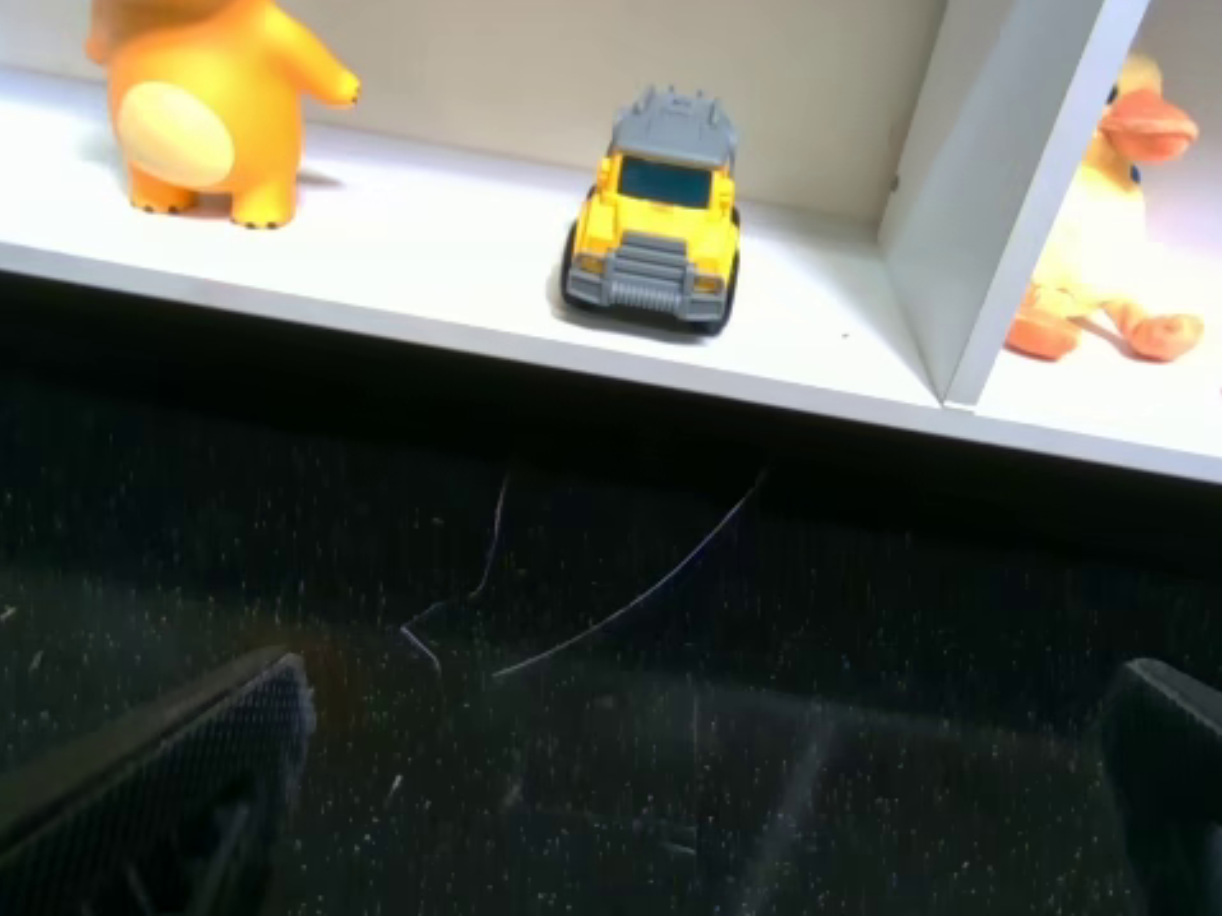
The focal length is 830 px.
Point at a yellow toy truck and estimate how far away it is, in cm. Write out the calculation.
Pixel: (654, 248)
Endpoints: (589, 192), (739, 222)
Span in pixels = sqrt((739 - 589)^2 + (222 - 192)^2) = 153 px
True span ≈ 5.4 cm
Depth = focal length * true span / span in pixels = 830 * 5.4 / 153 = 29.3 cm
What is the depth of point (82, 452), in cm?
34.6
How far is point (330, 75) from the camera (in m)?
0.315
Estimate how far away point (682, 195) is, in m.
0.291
